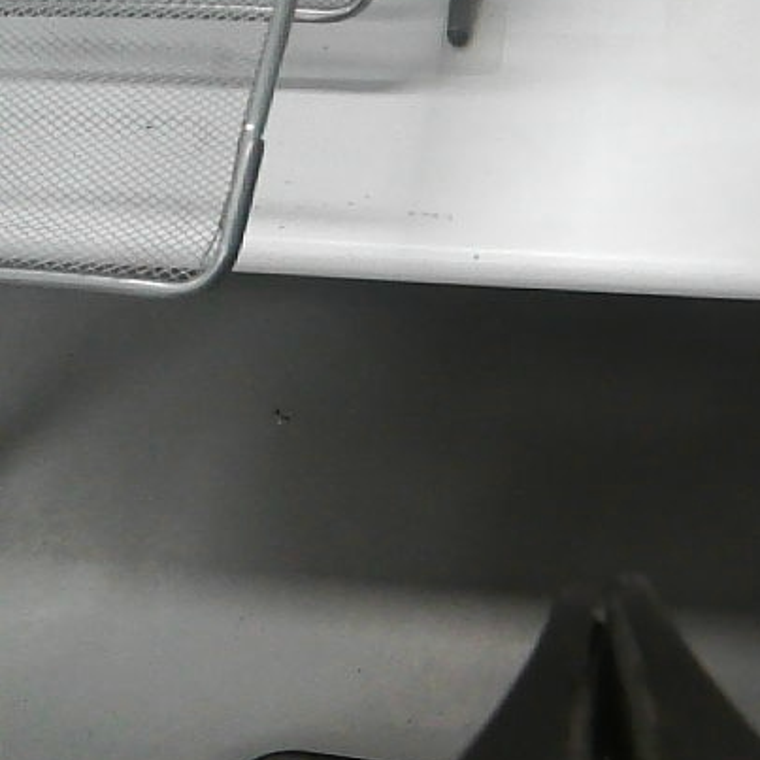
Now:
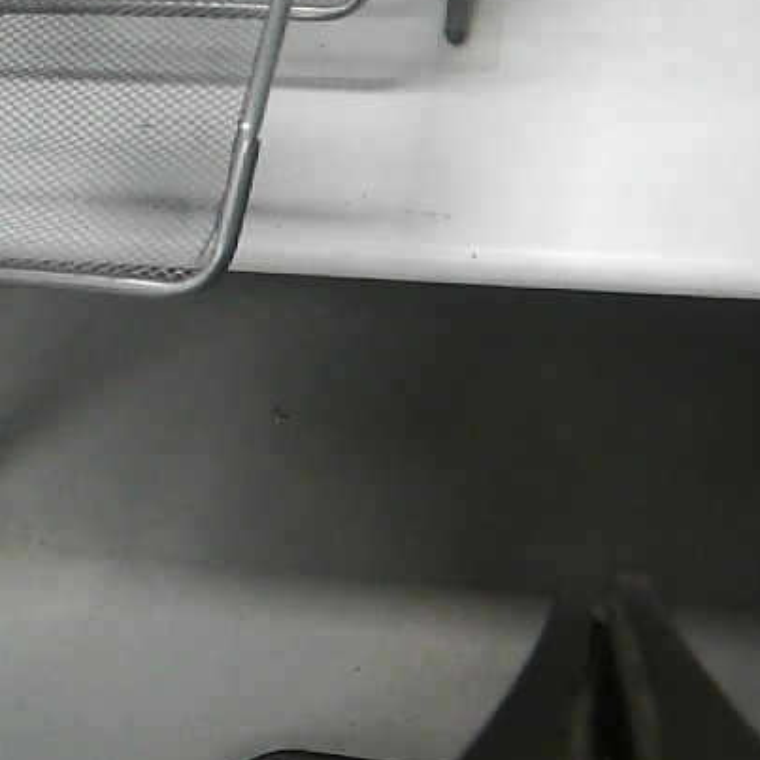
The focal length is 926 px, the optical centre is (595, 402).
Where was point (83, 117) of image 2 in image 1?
[88, 119]
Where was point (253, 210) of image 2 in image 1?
[256, 211]
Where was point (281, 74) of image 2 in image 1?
[285, 76]
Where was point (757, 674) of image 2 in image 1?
[758, 676]
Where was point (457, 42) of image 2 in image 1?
[459, 44]
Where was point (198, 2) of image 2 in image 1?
[202, 4]
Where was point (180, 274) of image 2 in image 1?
[184, 274]
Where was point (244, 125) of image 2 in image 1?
[248, 126]
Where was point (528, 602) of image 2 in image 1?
[528, 604]
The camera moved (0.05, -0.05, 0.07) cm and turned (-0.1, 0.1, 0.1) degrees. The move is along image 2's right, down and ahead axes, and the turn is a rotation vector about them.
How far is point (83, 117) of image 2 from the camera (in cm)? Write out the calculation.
In image 1: (88, 119)
Lens distortion: small
With the camera's turn undone = (88, 119) rotated by (0.1, -0.1, -0.1) degrees = (85, 118)
Disparity in x = 85 - 83 = 2 px, too small to triangulate
Depth by eye ≈ 44.4 cm
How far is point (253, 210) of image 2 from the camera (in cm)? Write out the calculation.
In image 1: (256, 211)
Lens distortion: small
With the camera's turn undone = (256, 211) rotated by (0.1, -0.1, -0.1) degrees = (254, 210)
Disparity in x = 254 - 253 = 1 px, too small to triangulate
Depth by eye ≈ 42.2 cm
